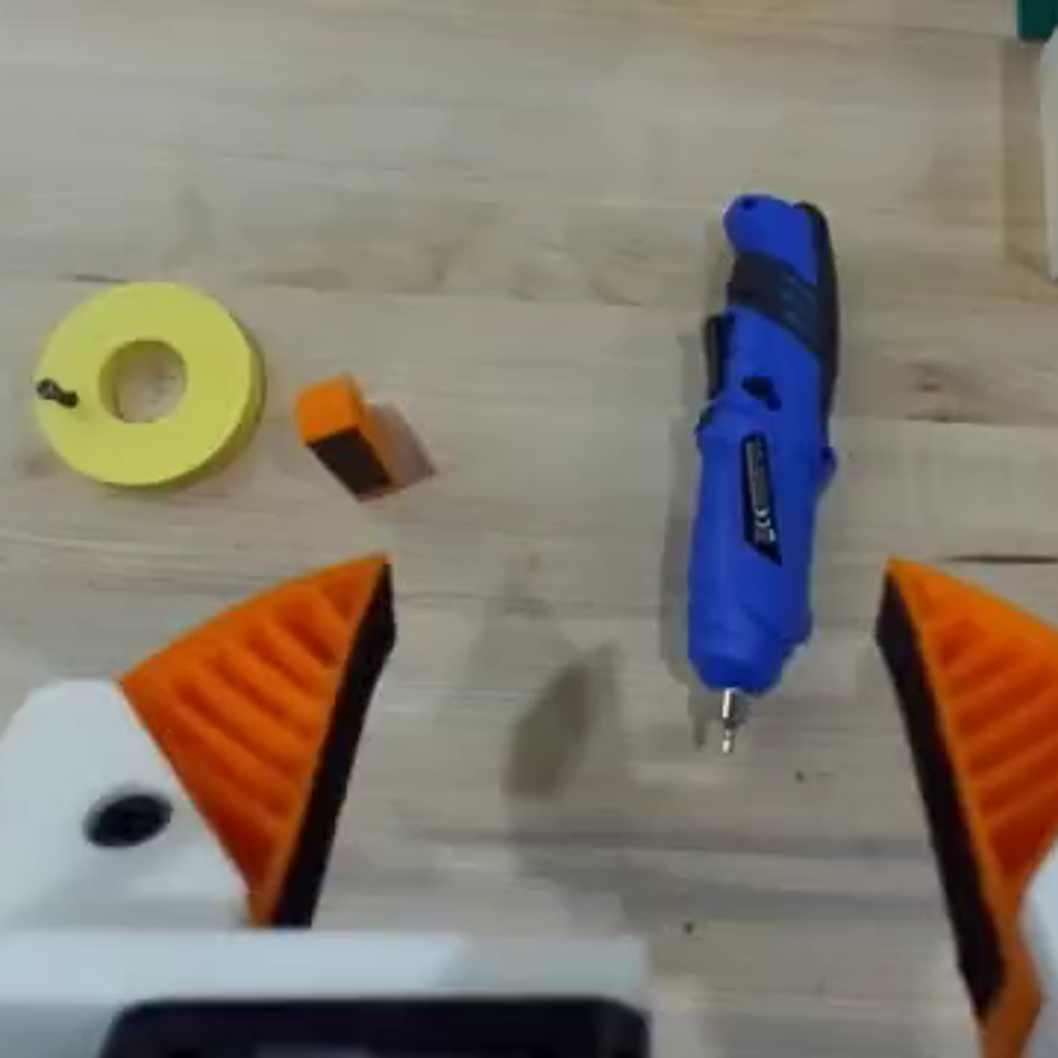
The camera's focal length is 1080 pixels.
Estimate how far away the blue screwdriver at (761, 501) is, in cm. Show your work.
Actual size: about 20.2 cm
Opposite edges: (750, 699), (780, 200)
Size in pixels = sqrt((780 - 750)^2 + (699 - 200)^2) = 500 px
Distance from the camera = focal length * actual size / size in pixels = 1080 * 20.2 / 500 = 43.6 cm
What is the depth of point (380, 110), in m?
0.49
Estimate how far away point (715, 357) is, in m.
0.43
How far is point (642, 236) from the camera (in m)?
0.47
